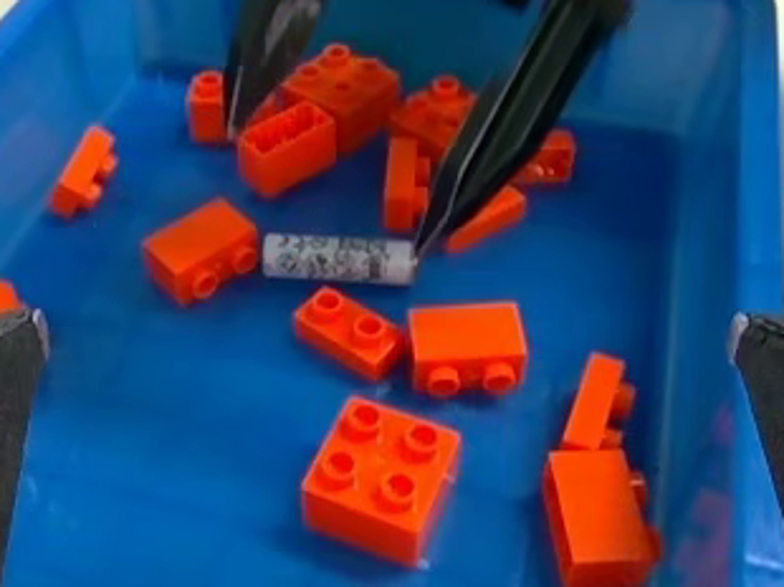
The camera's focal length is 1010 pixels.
From the lens, the orange square brick near (383, 471) is about 0.24 m away.
The estimated width of the orange square brick near (383, 471) is 0.03 m.
